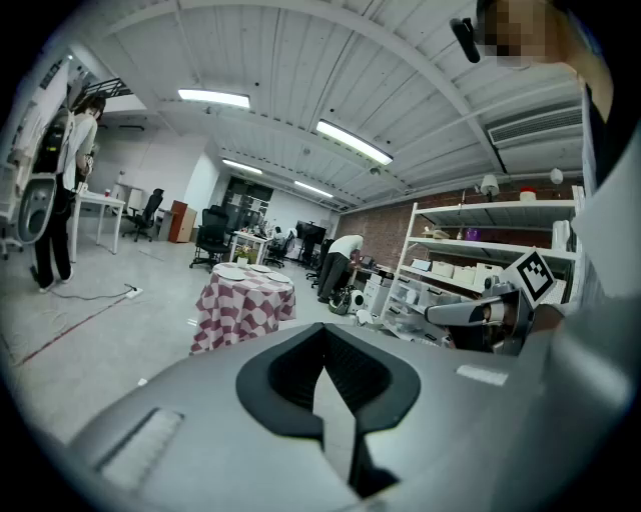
From this vantage point, how far off is the spot at pixel x=370, y=206?
=> Somewhere near 4.49 m.
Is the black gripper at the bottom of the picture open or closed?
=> The gripper looks partly open, with a gap between its two black jaws.
Estimate the distance between the camera and the red-and-white checked cloth near x=240, y=305.
=> 0.63 m, roughly.
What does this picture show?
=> It shows a robot gripper's view of an open workshop or office with people, a cloth-covered table, desks, chairs and storage shelves.
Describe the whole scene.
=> This is a wide fisheye view of a large, bright workspace with a white ceiling, long ceiling lights and a brick wall on the right. A small table with a checked tablecloth and white plates stands near the middle, with office chairs and desks behind it and white shelves holding various items to the right. One person stands on the left, another bends over in the background, and part of a third person shows at the upper right.
